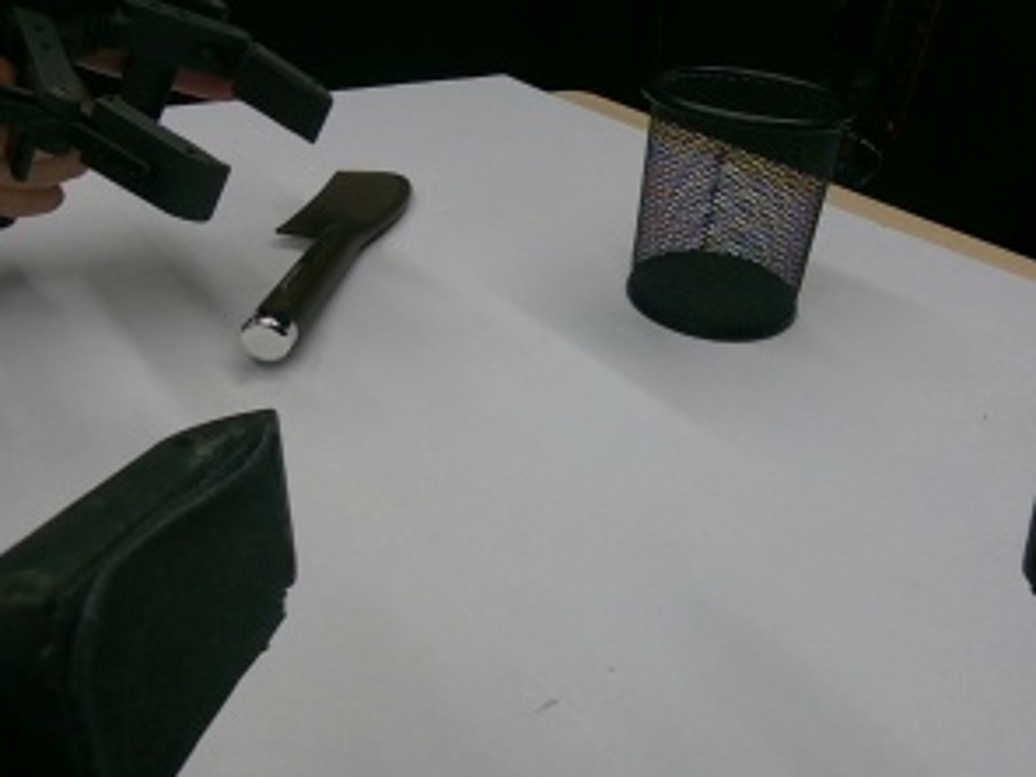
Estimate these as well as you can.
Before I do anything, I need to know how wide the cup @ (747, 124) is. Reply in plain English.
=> Something like 7.6 cm.
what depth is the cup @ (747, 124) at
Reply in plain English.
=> I'd say 29.2 cm.
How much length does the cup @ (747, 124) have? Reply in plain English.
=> About 11.8 cm, I think.
